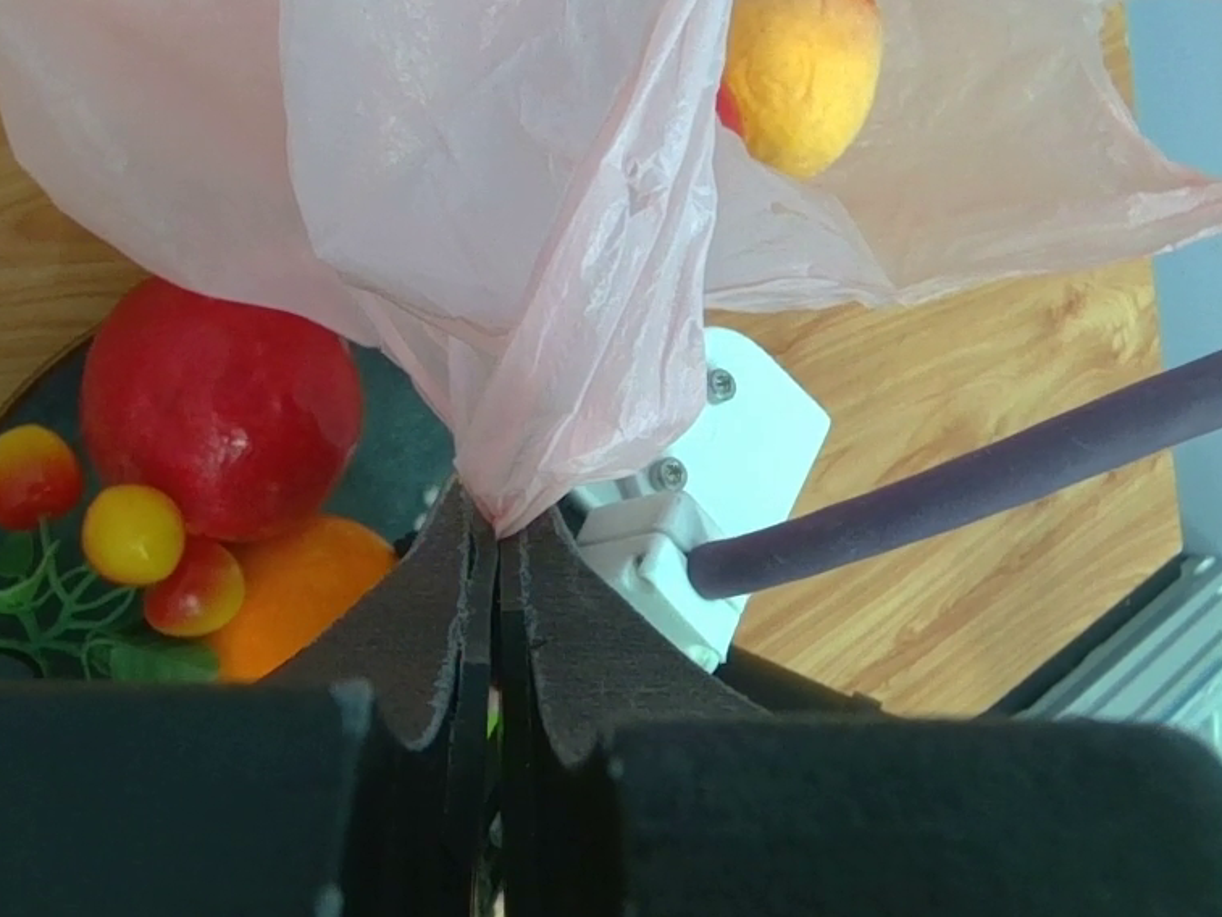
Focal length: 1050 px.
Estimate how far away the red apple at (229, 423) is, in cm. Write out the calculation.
Actual span ≈ 7.3 cm
Edge pixels: (80, 384), (350, 456)
Span in the image = √((350 − 80)² + (456 − 384)²) = 279 px
Depth = focal length × actual span / span in the image = 1050 × 7.3 / 279 = 27.5 cm
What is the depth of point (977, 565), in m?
0.585
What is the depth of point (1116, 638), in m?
0.681
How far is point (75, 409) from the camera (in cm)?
29.5
